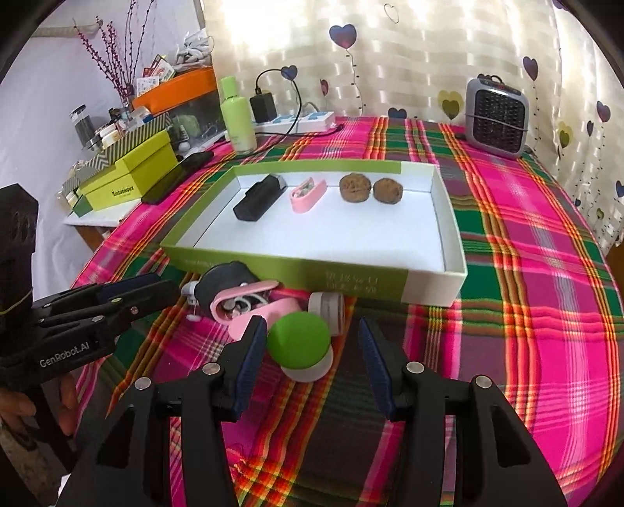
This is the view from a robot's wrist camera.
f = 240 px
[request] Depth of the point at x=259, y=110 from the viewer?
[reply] approximately 0.439 meters
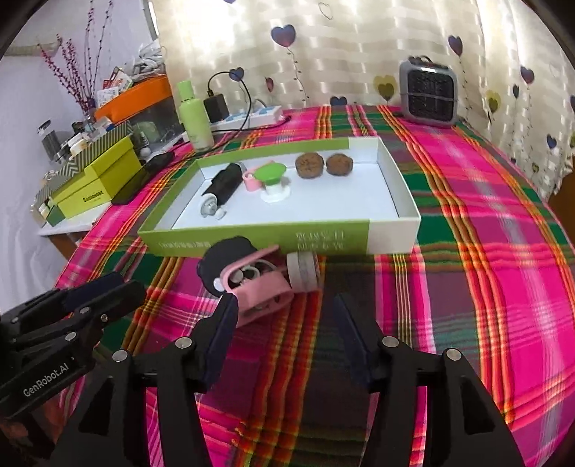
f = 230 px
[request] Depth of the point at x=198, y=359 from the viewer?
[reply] approximately 0.068 meters
